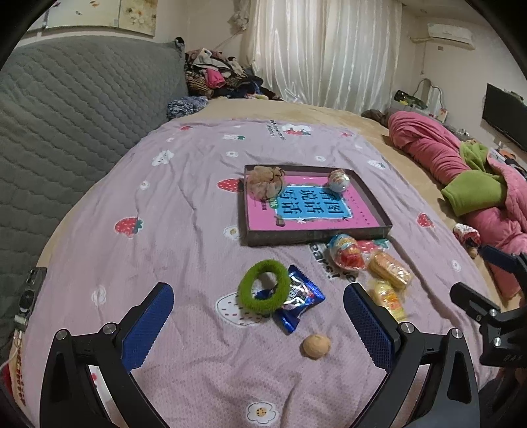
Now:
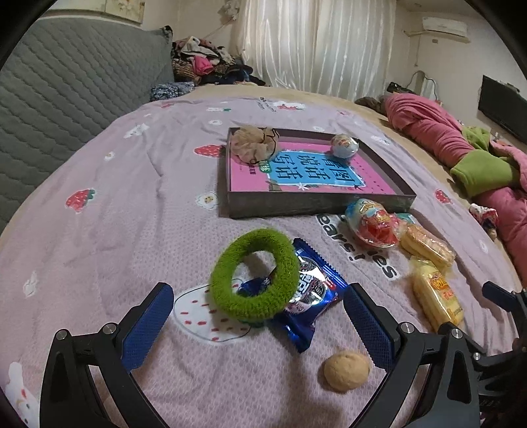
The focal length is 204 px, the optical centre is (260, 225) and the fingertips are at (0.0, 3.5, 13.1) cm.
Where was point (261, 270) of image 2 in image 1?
[269, 284]
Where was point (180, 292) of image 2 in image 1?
[220, 297]
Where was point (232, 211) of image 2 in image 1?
[250, 241]
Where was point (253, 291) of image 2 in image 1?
[264, 296]
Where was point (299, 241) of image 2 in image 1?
[293, 266]
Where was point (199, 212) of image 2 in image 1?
[227, 242]
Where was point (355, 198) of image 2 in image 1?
[338, 232]
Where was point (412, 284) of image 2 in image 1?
[372, 297]
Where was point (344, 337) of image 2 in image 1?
[317, 326]
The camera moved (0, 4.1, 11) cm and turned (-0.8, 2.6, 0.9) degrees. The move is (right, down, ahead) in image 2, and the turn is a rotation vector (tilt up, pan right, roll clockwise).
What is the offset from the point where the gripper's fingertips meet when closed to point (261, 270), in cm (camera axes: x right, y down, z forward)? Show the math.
In image 1: (269, 284)
Lens distortion: too large to triangulate
Estimated depth ≈ 18.1 cm
Right of the camera = (x - centre x) * depth / focal length = (261 - 260) * 18.1 / 204 = 0.1 cm
Down from the camera = (y - centre y) * depth / focal length = (270 - 225) * 18.1 / 204 = 4.0 cm
From the fingertips = (right, down, depth) - fingertips = (0.1, 4.0, 18.1) - (0.0, 3.5, 13.1) = (0.1, 0.5, 5.0) cm
Between the fingers? no
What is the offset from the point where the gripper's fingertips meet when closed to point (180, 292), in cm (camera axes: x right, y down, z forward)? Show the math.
In image 1: (220, 297)
Lens distortion: too large to triangulate
Estimated depth ≈ 15.2 cm
Right of the camera ≈ -6.5 cm
Down from the camera ≈ 5.5 cm
From the fingertips = (right, down, depth) - fingertips = (-6.5, 5.5, 15.2) - (0.0, 3.5, 13.1) = (-6.5, 2.0, 2.1) cm
Between the fingers? no
